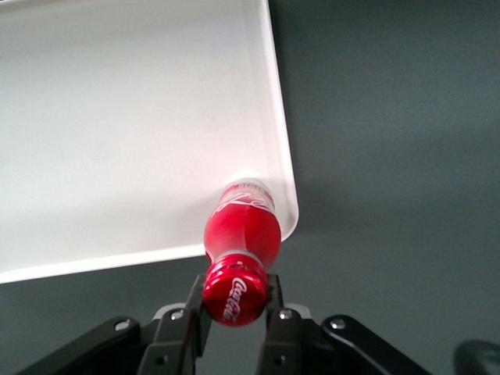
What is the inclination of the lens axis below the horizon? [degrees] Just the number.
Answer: 80
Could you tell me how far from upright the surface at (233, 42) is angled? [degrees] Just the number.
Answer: 90
